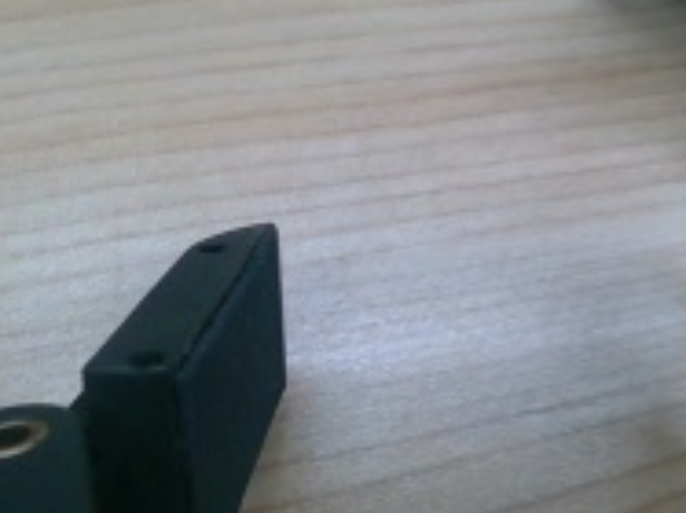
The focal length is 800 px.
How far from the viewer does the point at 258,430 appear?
8.7 cm

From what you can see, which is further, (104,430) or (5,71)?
(5,71)

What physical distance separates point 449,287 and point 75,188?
6.1 cm

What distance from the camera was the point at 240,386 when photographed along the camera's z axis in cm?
8.1

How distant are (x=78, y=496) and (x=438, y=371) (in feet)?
0.21

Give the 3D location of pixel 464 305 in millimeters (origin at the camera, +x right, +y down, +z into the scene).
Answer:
(19, 8, 120)

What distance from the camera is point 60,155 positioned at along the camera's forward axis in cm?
13.4

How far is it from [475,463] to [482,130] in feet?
0.19

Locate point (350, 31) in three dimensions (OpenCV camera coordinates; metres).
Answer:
(0.002, -0.042, 0.148)

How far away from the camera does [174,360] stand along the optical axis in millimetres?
68

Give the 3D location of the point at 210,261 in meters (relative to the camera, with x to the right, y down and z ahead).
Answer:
(-0.014, 0.001, 0.086)

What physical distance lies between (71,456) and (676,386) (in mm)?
86

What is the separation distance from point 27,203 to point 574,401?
0.09m

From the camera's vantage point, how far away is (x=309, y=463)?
109 millimetres

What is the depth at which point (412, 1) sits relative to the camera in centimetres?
15.2

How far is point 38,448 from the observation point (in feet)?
0.21

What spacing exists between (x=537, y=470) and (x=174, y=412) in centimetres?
6.0

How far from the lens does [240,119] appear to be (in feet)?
0.45

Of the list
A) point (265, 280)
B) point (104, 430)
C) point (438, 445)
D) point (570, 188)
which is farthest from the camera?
point (570, 188)

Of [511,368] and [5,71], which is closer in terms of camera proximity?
[511,368]

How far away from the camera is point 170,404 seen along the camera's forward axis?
2.63 inches

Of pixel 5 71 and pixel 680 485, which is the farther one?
pixel 5 71

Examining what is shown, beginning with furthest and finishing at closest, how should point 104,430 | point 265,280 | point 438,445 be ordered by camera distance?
point 438,445, point 265,280, point 104,430
